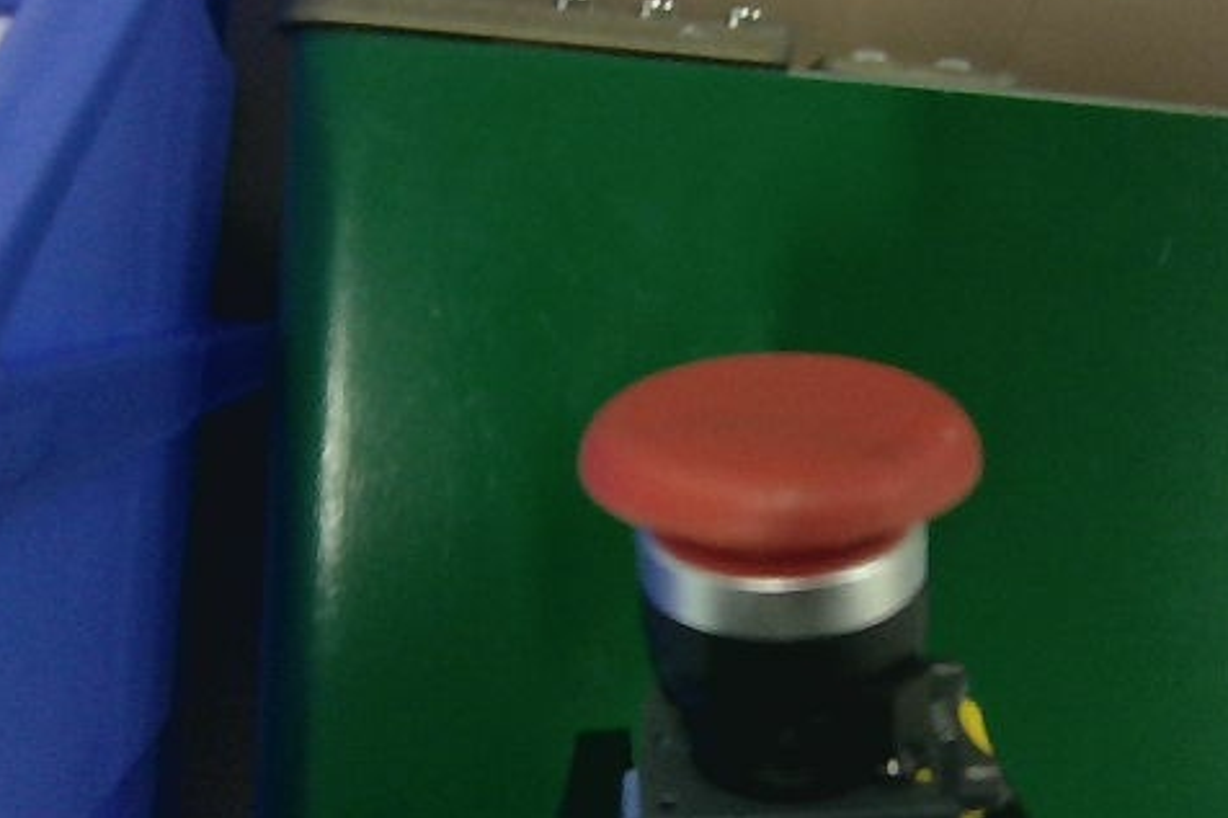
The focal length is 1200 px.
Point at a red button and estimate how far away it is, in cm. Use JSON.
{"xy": [754, 460], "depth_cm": 13.3}
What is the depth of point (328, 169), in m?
0.175
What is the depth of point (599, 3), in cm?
24.6
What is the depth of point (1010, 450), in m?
0.191
